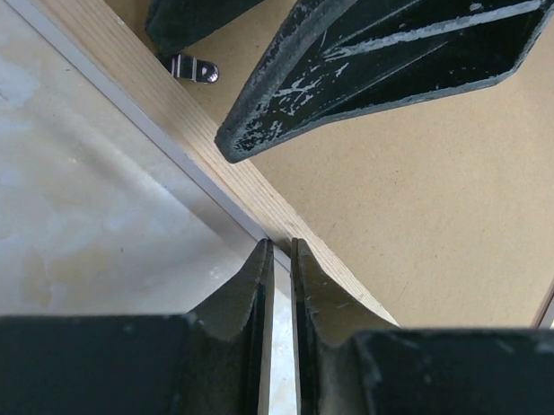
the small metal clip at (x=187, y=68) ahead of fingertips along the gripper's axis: 3.6 cm
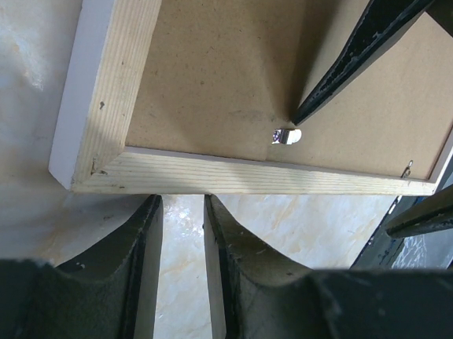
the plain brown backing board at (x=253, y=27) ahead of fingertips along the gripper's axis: 4.8 cm
